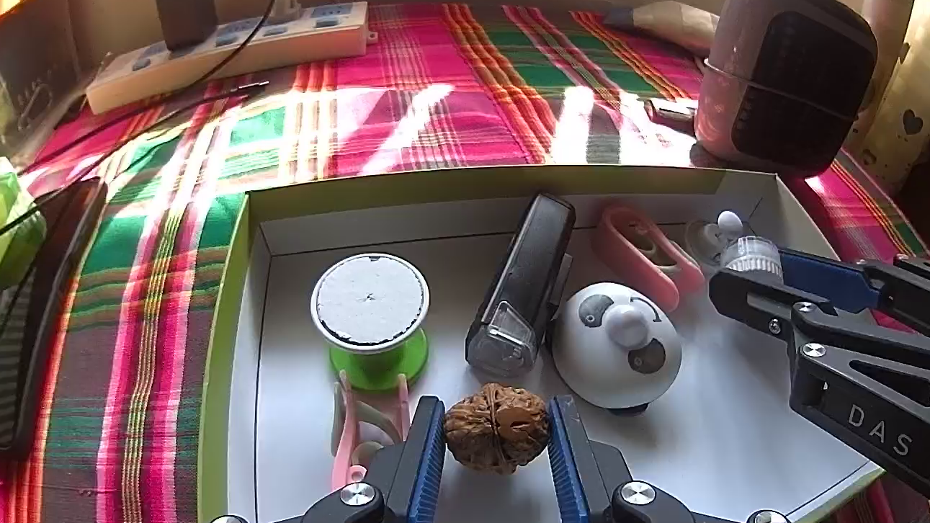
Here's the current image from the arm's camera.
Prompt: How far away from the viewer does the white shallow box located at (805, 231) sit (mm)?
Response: 171mm

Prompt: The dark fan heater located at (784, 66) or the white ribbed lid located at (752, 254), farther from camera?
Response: the dark fan heater

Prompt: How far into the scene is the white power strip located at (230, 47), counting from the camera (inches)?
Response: 9.7in

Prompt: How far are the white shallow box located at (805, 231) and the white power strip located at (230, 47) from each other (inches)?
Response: 15.0in

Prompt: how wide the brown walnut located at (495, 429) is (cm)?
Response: 2.7cm

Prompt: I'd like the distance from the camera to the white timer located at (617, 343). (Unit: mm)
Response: 135mm

